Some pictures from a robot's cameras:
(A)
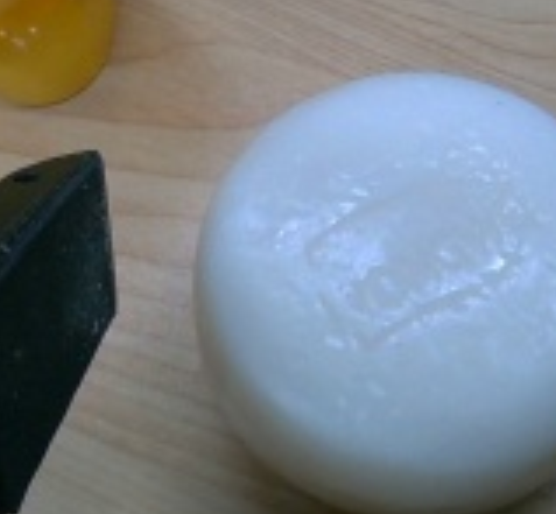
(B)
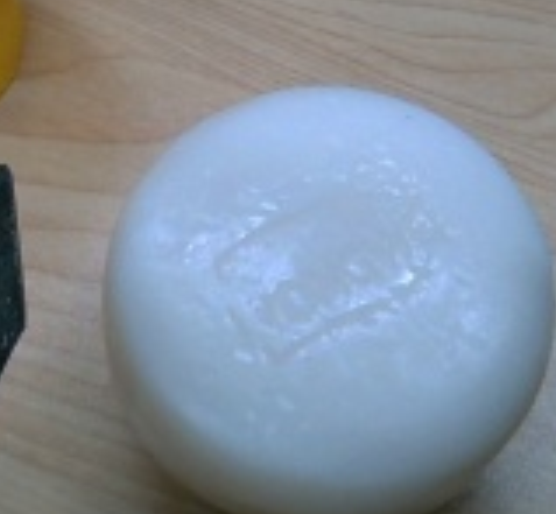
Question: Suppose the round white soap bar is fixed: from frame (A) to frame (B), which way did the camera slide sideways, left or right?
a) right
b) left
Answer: a)

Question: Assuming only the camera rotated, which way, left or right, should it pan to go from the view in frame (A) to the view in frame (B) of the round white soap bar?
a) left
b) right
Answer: b)

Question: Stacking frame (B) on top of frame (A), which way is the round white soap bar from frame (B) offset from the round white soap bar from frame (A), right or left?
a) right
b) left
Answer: b)

